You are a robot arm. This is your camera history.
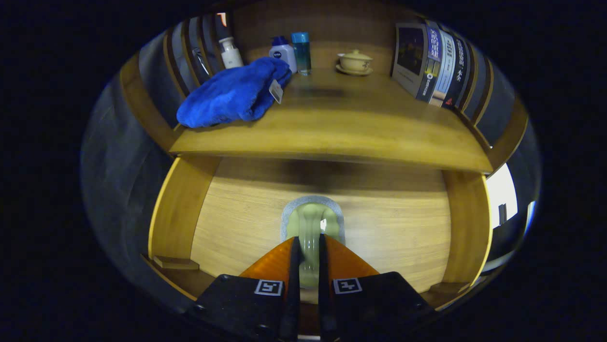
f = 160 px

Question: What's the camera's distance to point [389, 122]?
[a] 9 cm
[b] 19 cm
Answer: [b]

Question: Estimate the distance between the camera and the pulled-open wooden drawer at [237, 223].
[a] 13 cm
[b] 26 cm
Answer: [b]

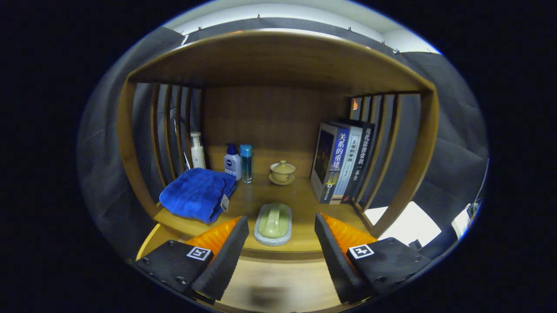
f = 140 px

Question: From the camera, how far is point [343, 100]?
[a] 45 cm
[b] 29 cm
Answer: [a]

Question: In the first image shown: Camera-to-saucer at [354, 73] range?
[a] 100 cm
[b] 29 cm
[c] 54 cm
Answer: [b]

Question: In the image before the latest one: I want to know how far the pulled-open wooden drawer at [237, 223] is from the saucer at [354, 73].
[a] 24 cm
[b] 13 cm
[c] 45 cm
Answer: [c]

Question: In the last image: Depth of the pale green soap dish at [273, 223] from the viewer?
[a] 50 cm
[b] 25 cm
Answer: [b]

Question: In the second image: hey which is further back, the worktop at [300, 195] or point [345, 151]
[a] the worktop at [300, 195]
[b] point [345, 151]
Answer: [a]

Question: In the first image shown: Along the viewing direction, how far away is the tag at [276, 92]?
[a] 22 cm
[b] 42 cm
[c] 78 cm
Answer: [a]

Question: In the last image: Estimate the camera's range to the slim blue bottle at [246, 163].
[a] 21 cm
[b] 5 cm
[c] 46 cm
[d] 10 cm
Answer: [c]

